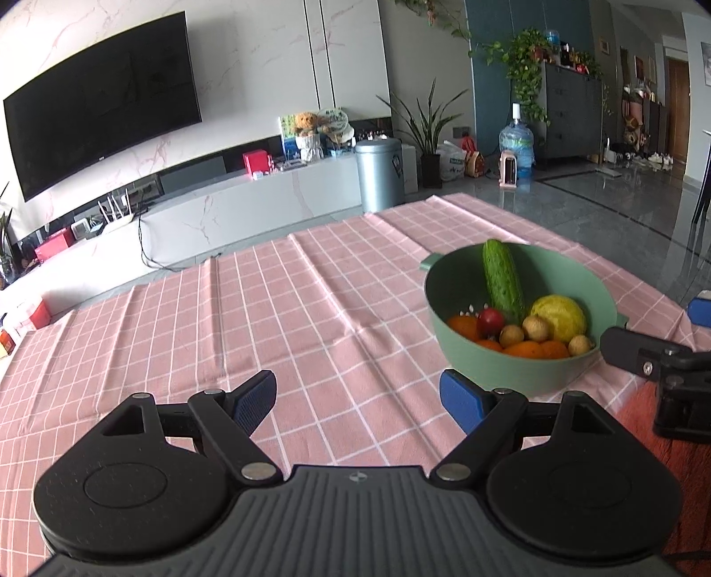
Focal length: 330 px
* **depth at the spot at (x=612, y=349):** 135 mm.
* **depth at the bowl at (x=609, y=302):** 255 mm.
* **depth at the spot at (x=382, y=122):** 1986 mm.
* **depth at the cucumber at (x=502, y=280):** 321 mm.
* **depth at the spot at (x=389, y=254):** 539 mm.
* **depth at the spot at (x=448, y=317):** 353 mm.
